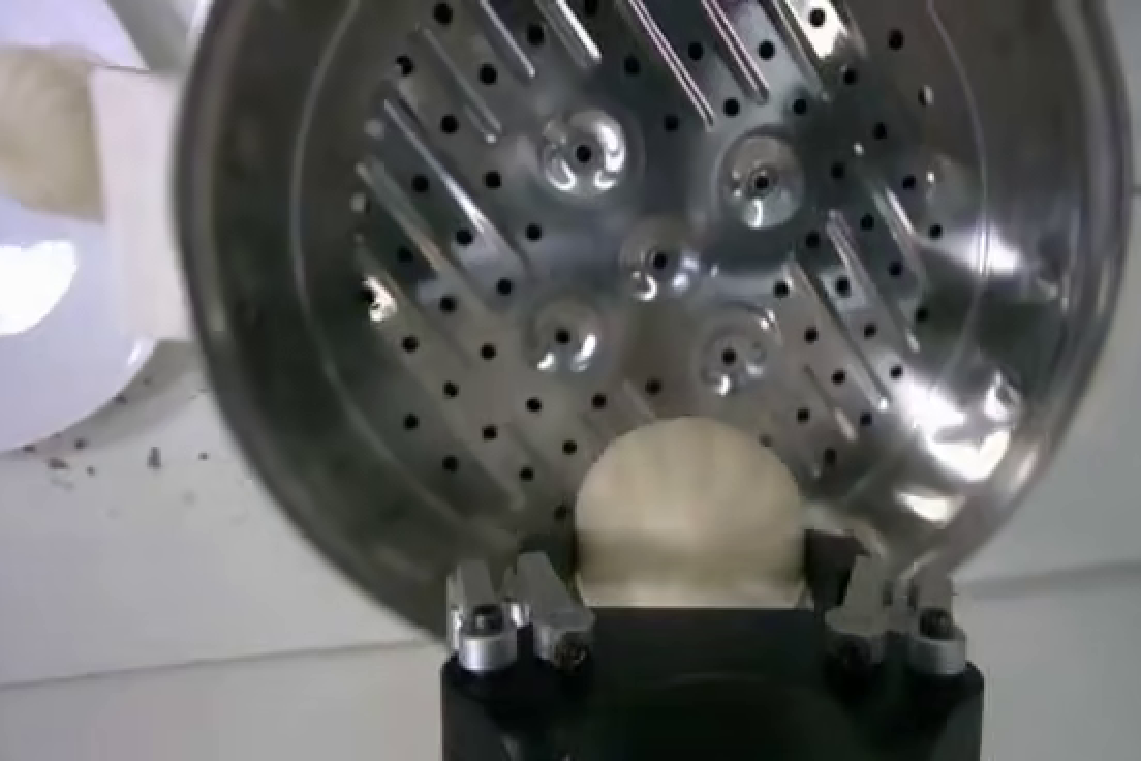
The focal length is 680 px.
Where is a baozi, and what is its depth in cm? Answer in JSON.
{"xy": [687, 511], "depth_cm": 21.4}
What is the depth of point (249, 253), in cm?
21.5
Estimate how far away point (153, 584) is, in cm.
43.4
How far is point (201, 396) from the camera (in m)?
0.401
